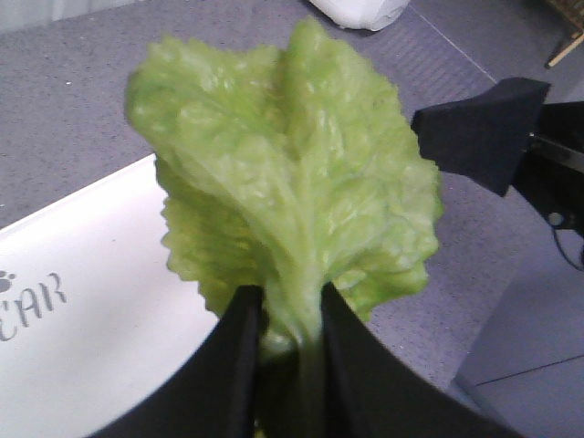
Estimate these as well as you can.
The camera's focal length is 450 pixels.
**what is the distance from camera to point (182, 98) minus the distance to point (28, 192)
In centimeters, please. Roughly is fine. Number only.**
-32

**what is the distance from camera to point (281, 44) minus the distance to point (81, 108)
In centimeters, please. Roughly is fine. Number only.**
16

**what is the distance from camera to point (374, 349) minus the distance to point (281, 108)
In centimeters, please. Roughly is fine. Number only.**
-4

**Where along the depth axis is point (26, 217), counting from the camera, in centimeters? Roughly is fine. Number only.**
41

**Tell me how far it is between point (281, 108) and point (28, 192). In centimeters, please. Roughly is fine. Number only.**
40

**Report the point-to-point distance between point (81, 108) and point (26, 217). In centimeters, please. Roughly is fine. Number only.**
16

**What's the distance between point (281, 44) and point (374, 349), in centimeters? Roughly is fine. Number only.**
65

